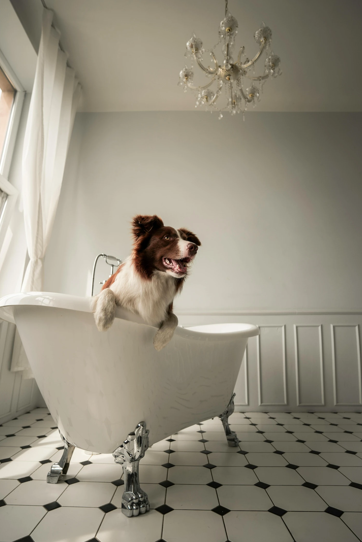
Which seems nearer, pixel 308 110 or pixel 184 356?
pixel 184 356

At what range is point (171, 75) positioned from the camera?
3.22 m

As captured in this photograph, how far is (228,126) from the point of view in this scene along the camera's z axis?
3704mm

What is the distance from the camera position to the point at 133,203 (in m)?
3.53

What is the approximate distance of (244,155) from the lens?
3639 millimetres

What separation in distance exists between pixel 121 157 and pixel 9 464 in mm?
2984

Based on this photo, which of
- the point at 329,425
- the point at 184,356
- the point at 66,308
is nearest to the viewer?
the point at 66,308

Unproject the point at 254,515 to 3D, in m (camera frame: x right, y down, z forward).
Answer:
(0.30, 1.00, 1.35)

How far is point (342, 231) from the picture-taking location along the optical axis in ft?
11.4

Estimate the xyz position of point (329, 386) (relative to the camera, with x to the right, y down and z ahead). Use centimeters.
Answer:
(144, 112, 320)

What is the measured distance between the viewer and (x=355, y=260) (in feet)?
11.2

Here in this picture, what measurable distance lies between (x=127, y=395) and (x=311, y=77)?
345 centimetres

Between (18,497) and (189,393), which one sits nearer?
(18,497)

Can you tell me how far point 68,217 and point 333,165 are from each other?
9.76 ft

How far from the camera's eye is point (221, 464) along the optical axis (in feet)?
6.21

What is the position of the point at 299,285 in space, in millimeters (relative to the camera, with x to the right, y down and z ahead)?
(1215, 148, 3375)

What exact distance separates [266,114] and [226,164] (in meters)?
0.79

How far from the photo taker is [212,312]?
328 centimetres

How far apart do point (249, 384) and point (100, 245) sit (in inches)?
81.2

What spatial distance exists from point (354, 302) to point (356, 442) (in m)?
1.46

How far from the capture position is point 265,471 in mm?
1803

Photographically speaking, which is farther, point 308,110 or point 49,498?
point 308,110

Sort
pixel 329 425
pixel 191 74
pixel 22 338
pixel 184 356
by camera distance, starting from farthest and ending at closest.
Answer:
pixel 329 425
pixel 191 74
pixel 184 356
pixel 22 338
